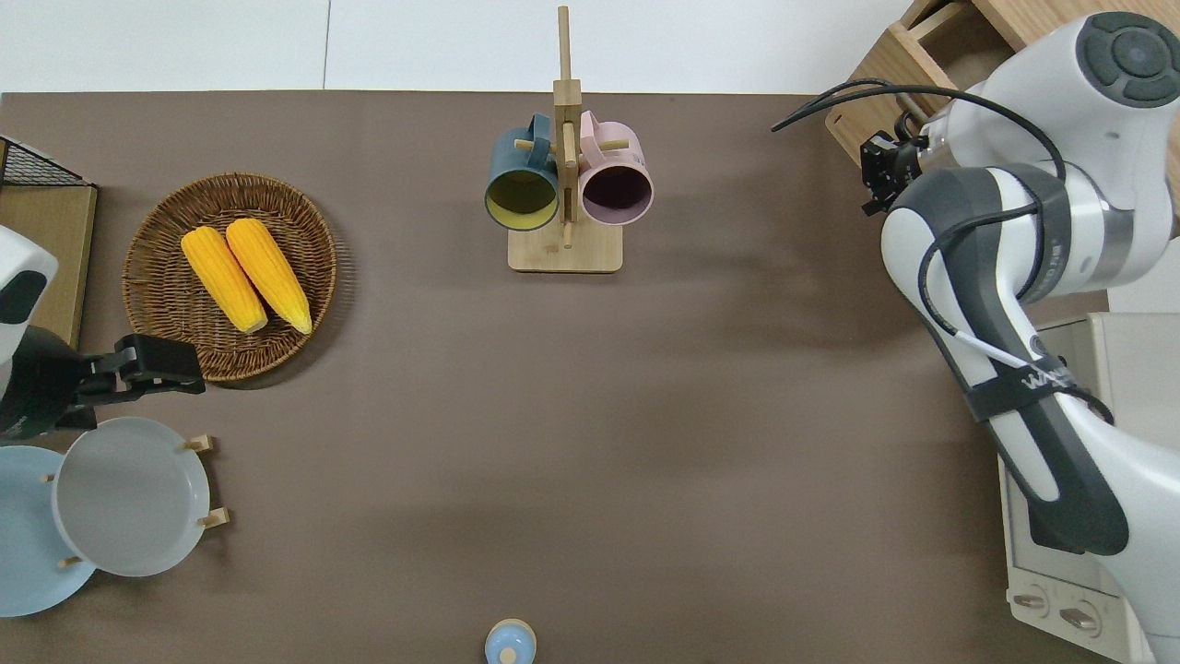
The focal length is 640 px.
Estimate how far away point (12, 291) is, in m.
0.34
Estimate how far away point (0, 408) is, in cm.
36.1
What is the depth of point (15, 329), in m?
0.35
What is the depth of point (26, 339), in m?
0.38
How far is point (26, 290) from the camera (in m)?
0.35
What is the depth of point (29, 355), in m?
0.37
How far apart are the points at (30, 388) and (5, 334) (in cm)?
4.5
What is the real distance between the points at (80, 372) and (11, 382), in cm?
4.6
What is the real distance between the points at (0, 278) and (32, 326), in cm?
7.4
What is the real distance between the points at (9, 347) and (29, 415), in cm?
5.4
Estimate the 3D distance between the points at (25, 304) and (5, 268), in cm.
2.2
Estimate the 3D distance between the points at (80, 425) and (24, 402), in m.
0.15
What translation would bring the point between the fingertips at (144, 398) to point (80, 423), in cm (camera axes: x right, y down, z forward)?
-3.7, 1.8, -1.8
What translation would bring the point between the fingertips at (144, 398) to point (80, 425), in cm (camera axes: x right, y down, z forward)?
-3.7, 1.9, -1.8
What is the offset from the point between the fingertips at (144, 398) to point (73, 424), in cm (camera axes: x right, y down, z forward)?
-3.7, 1.7, -2.6
